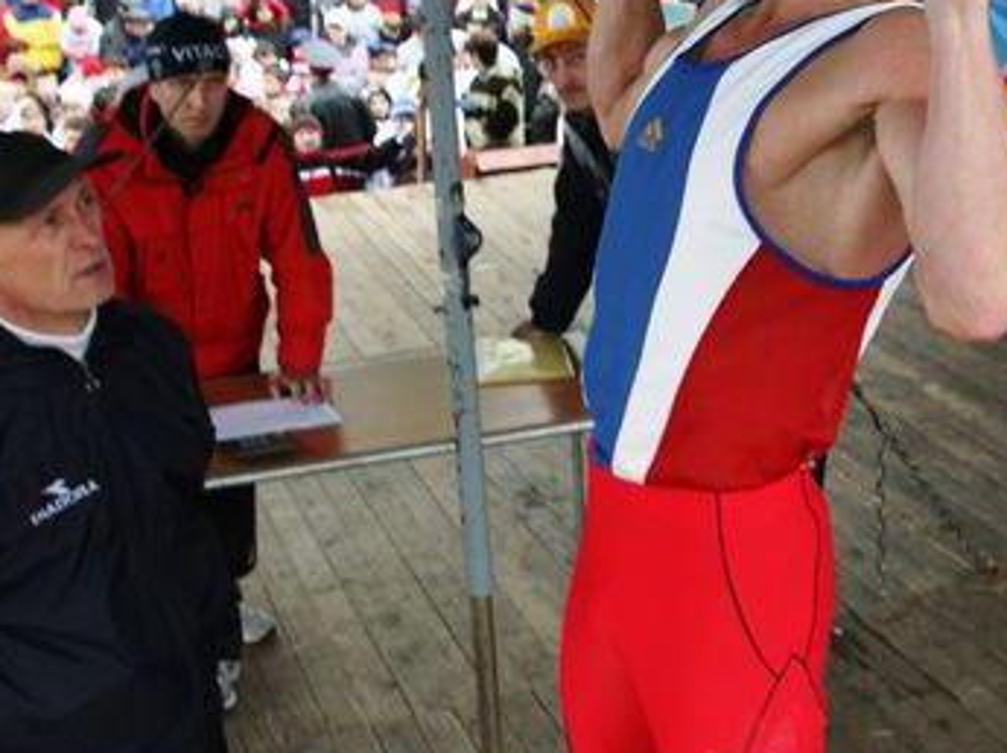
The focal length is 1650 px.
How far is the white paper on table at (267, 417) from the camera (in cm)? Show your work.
Edges: (213, 425), (335, 407)
Actual size ≈ 23.8 cm
Size in pixels = √((335 - 213)² + (425 - 407)²) = 123 px
Depth = focal length · actual size / size in pixels = 1650 · 23.8 / 123 = 319.3 cm
